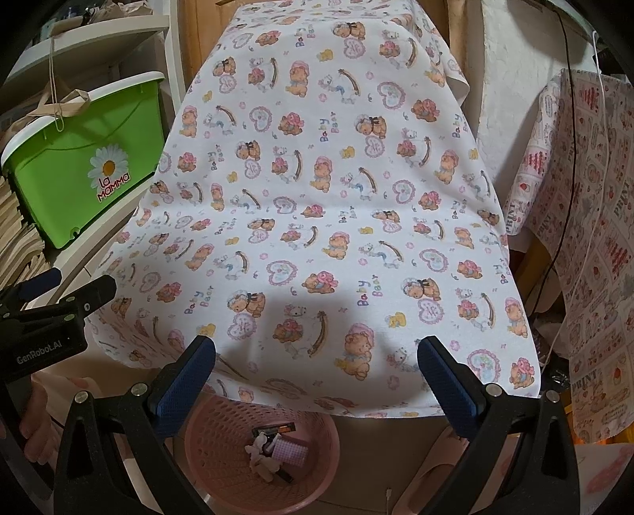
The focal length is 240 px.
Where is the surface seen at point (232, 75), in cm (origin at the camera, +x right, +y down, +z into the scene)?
(-11.2, -25.2, 23.4)

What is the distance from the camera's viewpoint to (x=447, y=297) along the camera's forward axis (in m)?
0.211

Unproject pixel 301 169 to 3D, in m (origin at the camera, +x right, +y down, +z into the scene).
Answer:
(-0.020, -0.129, 0.304)

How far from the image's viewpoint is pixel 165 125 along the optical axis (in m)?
0.516

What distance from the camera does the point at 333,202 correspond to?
0.328m

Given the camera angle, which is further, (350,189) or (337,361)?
(350,189)

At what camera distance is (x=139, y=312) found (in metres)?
0.213

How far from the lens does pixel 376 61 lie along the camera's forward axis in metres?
0.201

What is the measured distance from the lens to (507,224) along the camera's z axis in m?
0.321

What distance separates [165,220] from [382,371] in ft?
1.315

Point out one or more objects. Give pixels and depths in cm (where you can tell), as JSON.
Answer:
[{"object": "overhanging tablecloth", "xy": [317, 198], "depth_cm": 32.6}, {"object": "hanging cloth", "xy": [594, 238]}, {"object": "trash", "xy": [270, 447], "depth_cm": 43.0}, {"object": "pink basket", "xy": [222, 432], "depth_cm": 37.0}]

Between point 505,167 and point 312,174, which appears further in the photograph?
point 505,167

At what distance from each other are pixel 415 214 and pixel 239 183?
0.839 ft

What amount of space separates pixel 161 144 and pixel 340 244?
1.891 ft

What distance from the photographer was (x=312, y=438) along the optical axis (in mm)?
446

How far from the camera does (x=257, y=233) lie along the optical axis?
30.3 cm

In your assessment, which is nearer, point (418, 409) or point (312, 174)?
point (418, 409)

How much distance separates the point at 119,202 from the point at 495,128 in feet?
2.673
